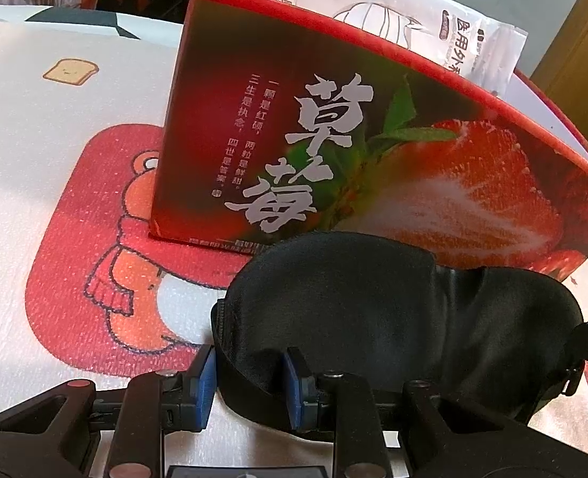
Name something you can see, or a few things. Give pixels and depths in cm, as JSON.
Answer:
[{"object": "black padded eye mask", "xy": [389, 306], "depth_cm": 15.6}, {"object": "red strawberry-print box", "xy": [362, 151], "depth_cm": 16.2}]

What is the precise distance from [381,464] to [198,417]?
0.168 feet

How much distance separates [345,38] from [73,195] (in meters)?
0.158

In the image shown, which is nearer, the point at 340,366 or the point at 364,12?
the point at 340,366

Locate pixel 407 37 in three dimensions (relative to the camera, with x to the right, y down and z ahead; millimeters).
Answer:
(100, -170, 299)

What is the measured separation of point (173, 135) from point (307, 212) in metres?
0.071

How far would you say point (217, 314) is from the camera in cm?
14.4

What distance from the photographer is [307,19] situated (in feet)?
0.391

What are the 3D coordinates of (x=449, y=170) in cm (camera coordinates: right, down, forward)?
(7.1, -3.2, 17.2)

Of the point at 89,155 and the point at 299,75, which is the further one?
the point at 89,155

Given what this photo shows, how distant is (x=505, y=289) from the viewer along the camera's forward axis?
0.594ft

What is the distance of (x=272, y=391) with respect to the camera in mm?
136

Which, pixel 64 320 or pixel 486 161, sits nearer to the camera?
pixel 64 320

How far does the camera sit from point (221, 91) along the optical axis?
0.446 feet

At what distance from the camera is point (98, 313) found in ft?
0.512

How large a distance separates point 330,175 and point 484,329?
0.105 m

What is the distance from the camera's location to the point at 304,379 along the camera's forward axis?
0.106 metres

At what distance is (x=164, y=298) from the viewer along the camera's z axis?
6.85 inches
